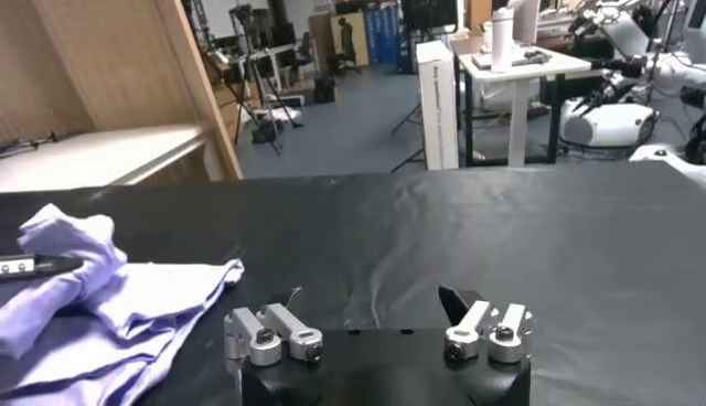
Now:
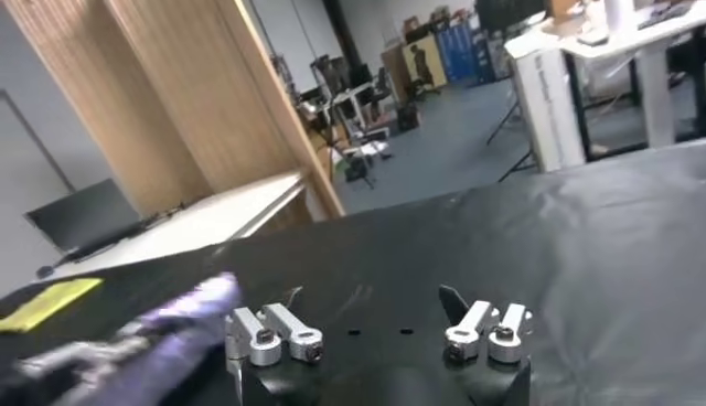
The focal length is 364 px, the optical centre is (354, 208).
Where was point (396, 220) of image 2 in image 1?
[281, 191]
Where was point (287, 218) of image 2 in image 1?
[180, 172]
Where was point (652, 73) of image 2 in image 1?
[518, 104]
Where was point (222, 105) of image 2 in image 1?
[118, 34]
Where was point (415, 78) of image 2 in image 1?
[339, 52]
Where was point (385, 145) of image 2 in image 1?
[298, 113]
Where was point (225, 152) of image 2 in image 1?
[116, 88]
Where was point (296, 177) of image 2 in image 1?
[196, 130]
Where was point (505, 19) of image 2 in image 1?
[424, 22]
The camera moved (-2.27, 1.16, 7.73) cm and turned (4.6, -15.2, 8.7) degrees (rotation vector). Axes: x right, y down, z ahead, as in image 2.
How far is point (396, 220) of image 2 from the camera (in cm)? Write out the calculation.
In image 1: (281, 191)
Lens distortion: small
Corrected for the turn = (281, 191) rotated by (-4.6, 15.2, -8.7) degrees = (379, 224)
Shift in x = 379 − 396 = -17 px
Pixels from centre = 379 − 354 = 25 px
Depth = (focal length × move right − pixels from centre × move ahead) / shift = (364 × (-2.27) − 25 × 7.73) / (-17) = (-826.28 − 193.25) / (-17) = -1019.53 / (-17) = 60.0 cm
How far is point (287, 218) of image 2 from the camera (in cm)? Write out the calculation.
In image 1: (180, 172)
Lens distortion: small
Corrected for the turn = (180, 172) rotated by (-4.6, 15.2, -8.7) degrees = (287, 221)
Shift in y = 221 − 218 = 3 px, too small to triangulate
Depth by eye ≈ 144.7 cm
